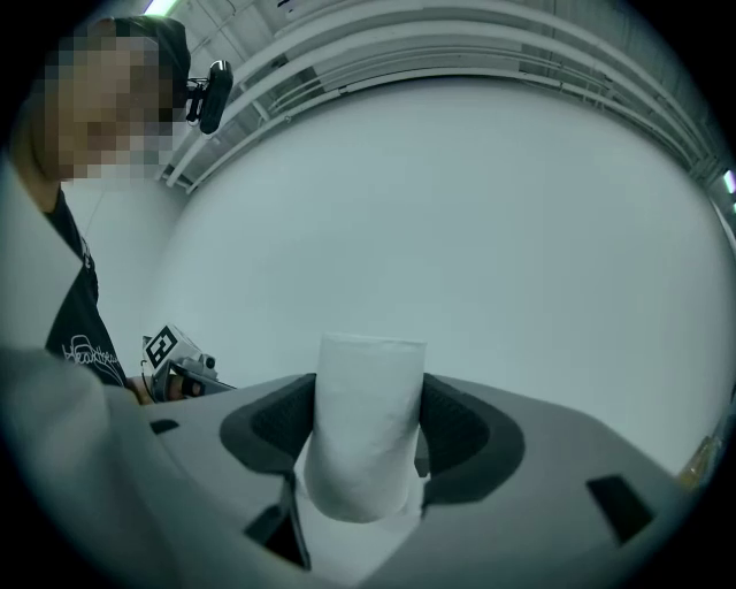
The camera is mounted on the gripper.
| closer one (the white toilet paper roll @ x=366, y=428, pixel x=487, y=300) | the white toilet paper roll @ x=366, y=428 |
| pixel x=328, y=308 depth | 32 centimetres |
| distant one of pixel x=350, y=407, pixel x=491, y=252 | pixel x=491, y=252 |
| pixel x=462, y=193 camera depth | 32 centimetres |
